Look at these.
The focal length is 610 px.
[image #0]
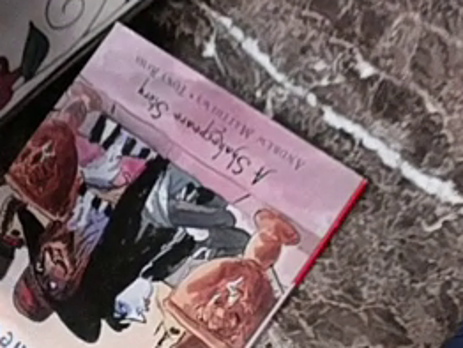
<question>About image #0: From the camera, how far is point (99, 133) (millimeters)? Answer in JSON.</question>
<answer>{"result_mm": 249}</answer>
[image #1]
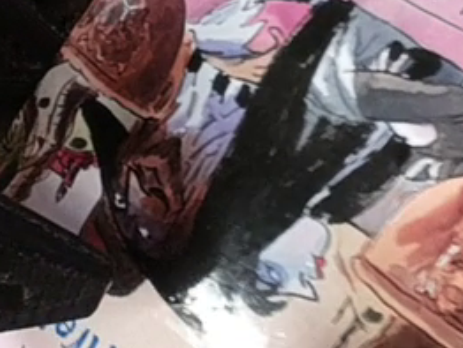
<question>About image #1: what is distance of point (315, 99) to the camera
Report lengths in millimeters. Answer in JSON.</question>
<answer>{"result_mm": 129}</answer>
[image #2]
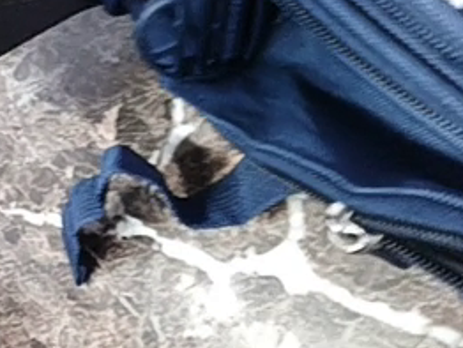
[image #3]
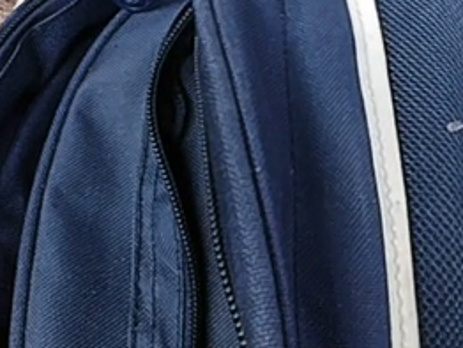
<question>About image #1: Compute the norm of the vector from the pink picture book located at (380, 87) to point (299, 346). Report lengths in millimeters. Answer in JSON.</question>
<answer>{"result_mm": 57}</answer>
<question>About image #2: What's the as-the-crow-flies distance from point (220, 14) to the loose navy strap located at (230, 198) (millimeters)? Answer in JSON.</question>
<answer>{"result_mm": 61}</answer>
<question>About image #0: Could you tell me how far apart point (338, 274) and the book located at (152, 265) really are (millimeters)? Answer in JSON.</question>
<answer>{"result_mm": 70}</answer>
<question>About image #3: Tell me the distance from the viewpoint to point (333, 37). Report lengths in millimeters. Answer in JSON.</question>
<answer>{"result_mm": 160}</answer>
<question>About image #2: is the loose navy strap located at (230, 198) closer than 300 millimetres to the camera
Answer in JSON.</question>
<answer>{"result": true}</answer>
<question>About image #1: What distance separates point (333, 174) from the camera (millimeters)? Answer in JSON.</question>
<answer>{"result_mm": 125}</answer>
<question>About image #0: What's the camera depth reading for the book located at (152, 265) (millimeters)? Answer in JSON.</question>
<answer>{"result_mm": 231}</answer>
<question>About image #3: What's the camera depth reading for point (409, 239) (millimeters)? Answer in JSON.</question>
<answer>{"result_mm": 143}</answer>
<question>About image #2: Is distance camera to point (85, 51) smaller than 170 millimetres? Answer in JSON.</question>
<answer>{"result": false}</answer>
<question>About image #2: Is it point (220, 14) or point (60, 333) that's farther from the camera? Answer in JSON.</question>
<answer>{"result": "point (60, 333)"}</answer>
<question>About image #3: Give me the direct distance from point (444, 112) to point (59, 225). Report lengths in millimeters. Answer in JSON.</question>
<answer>{"result_mm": 113}</answer>
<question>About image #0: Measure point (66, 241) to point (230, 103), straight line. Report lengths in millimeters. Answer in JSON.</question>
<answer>{"result_mm": 87}</answer>
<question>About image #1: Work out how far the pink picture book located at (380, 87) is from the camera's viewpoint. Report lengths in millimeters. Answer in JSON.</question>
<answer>{"result_mm": 123}</answer>
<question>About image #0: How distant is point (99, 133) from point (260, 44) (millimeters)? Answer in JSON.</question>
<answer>{"result_mm": 79}</answer>
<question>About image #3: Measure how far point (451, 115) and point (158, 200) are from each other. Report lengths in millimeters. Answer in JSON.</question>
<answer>{"result_mm": 86}</answer>
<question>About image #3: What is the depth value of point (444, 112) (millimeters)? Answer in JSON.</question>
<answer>{"result_mm": 158}</answer>
